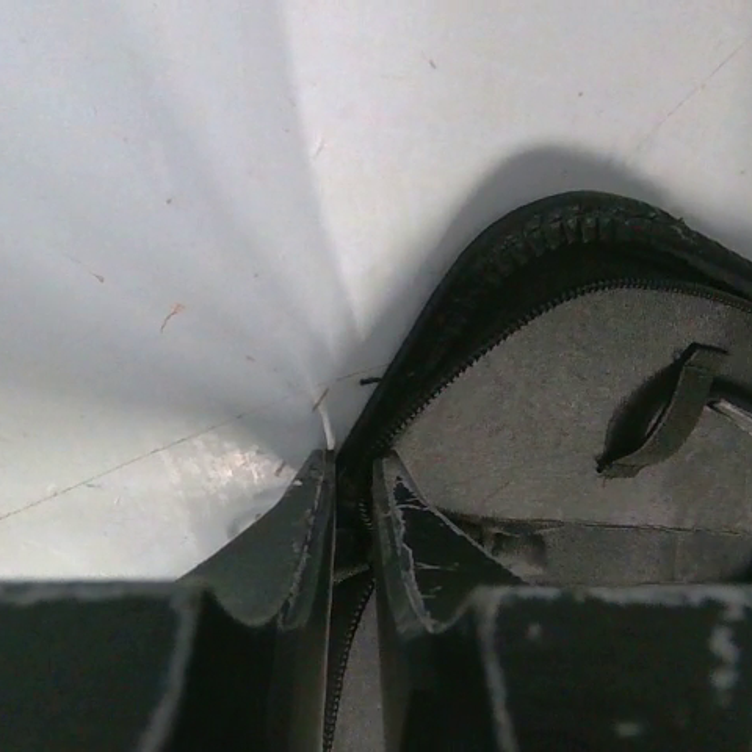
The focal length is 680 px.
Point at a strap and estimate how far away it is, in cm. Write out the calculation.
Location: (702, 359)
Edge pixels: (621, 477), (722, 350)
Apparent span = √((722 - 621)² + (477 - 350)²) = 162 px
True span ≈ 4.4 cm
Depth = focal length × true span / apparent span = 680 × 4.4 / 162 = 18.5 cm
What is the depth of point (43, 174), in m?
0.094
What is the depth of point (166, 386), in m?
0.123
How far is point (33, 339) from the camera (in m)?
0.108
